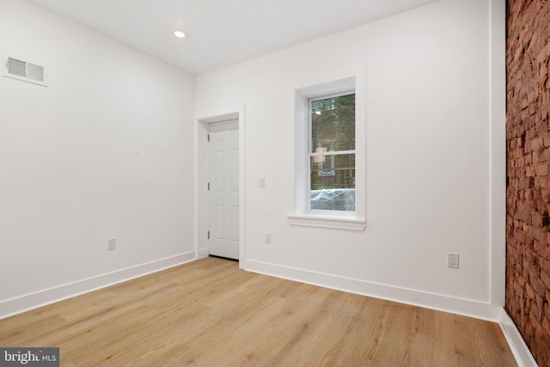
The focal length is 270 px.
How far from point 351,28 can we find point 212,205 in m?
2.90

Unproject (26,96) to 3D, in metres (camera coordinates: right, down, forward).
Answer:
(-2.17, -0.76, 2.37)

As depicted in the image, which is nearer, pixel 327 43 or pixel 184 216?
pixel 327 43

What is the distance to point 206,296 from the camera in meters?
2.62

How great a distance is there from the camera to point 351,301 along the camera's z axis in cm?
253

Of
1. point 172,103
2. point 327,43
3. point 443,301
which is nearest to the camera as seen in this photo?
point 443,301

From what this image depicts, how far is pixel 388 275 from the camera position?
2570 millimetres

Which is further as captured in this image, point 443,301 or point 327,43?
point 327,43

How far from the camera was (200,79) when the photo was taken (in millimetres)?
3961

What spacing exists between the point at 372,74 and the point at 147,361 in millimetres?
2952

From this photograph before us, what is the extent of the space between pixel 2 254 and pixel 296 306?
8.14 ft

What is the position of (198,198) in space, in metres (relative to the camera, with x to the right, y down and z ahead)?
(-1.12, 0.21, 4.00)

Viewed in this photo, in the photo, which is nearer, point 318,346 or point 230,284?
point 318,346

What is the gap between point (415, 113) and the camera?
2.47m

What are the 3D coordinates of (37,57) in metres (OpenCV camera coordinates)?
(-2.14, -1.14, 2.45)

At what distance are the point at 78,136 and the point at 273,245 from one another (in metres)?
2.37

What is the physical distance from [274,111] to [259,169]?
733 millimetres

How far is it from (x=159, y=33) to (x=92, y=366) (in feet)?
9.77

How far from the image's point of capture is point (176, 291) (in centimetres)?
276

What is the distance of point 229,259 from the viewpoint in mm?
3926

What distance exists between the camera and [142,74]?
131 inches

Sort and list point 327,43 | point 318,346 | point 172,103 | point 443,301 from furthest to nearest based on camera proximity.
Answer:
point 172,103 → point 327,43 → point 443,301 → point 318,346

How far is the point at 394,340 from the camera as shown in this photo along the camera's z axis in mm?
1883
